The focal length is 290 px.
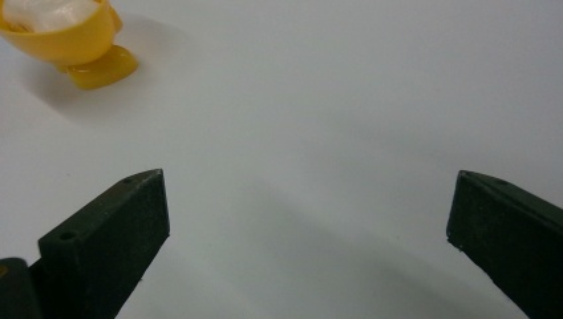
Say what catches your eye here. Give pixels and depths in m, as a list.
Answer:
- footed orange bowl (65, 43): 0.182 m

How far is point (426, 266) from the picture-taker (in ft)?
0.402

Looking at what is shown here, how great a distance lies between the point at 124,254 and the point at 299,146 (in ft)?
0.372

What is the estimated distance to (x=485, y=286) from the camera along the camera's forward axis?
116 millimetres

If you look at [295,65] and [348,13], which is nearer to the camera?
[295,65]

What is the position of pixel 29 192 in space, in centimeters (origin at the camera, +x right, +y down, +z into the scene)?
(-15.0, 2.0, 17.1)

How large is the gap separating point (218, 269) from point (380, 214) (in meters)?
0.080

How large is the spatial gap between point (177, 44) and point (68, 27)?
0.088 metres

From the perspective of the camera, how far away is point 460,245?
87 millimetres

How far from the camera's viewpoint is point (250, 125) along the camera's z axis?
0.183 meters

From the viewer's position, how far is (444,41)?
211 mm

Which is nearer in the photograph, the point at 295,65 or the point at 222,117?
the point at 222,117

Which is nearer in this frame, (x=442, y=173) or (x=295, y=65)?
(x=442, y=173)

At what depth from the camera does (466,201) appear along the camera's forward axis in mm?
83

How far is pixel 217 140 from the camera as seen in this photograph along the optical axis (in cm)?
17.8

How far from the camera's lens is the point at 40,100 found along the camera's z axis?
8.83 inches

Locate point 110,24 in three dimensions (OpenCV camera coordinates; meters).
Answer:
(-0.119, -0.094, 0.200)
